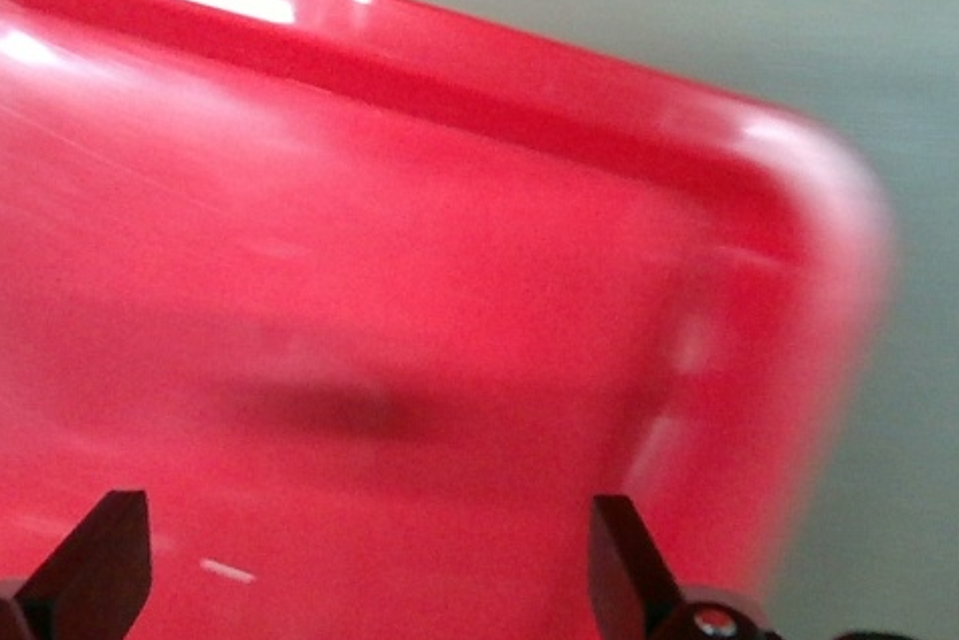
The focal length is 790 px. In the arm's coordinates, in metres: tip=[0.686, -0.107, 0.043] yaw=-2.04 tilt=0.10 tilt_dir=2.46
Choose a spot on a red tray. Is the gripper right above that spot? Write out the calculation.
Red tray: pixel (346, 269)
Spot straight below the gripper: (383, 451)
Error right in the picture ≈ -0.007 m
Error up in the picture ≈ 0.050 m
Picture right, in the arm's axes = (cos(yaw), sin(yaw)) = (cos(-2.04), sin(-2.04)) = (-0.452, -0.892)
Picture up, in the arm's axes = (-sin(yaw), cos(yaw)) = (0.892, -0.452)
Move = error right × picture right + error up × picture up = -0.007 × (-0.452, -0.892) + 0.050 × (0.892, -0.452) = (0.048, -0.016) m
Goal = tip + move = (0.686, -0.107) + (0.048, -0.016) = (0.734, -0.123) m
Distance to move = √(0.048² + (-0.016)²) = 0.051 m
Lined up (within 0.02 m)? 0.051 ≥ 0.02, so no
